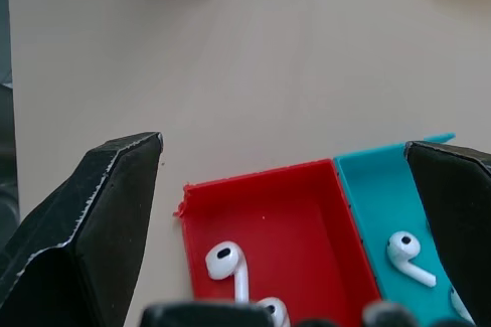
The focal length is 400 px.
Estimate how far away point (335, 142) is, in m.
0.230
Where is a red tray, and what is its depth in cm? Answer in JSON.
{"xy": [288, 218], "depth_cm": 20.1}
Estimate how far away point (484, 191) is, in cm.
7.1
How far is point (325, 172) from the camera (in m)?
0.193
